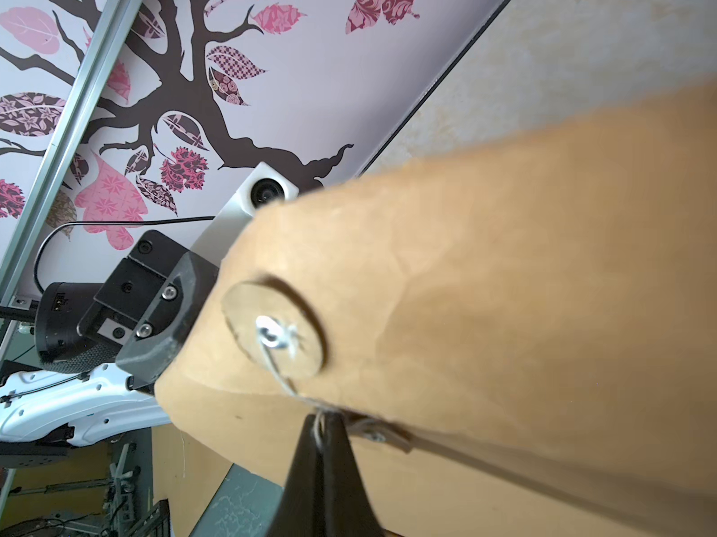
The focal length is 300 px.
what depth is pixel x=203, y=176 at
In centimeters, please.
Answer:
53.5 centimeters.
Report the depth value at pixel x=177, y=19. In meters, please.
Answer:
0.382 meters.
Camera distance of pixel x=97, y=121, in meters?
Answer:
0.406 meters.
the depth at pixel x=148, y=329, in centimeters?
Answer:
13.5 centimeters.
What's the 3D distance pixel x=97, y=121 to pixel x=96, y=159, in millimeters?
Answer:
59 millimeters.
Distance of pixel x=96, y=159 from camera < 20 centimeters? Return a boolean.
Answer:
False
